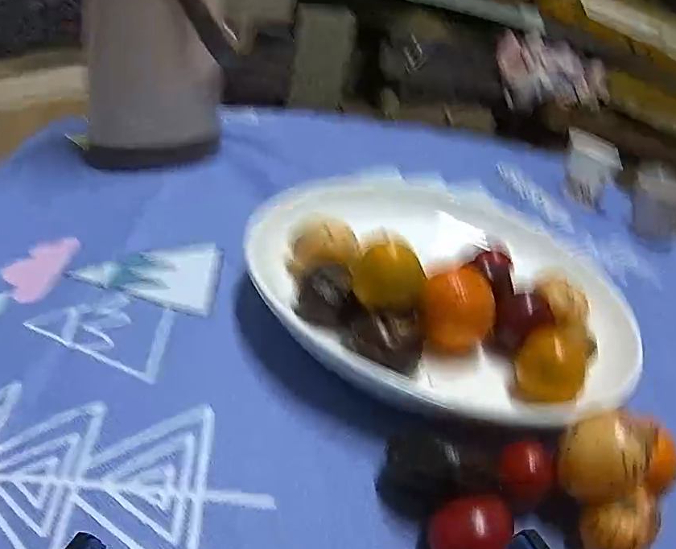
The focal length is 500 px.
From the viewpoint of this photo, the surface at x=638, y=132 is 55 inches away.
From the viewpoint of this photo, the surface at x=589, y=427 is 7 inches away.
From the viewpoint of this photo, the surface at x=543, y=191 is 25 inches away.
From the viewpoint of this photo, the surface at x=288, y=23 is 53 inches away.
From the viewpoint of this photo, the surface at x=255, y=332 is 11 inches away.
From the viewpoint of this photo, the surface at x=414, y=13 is 54 inches away.
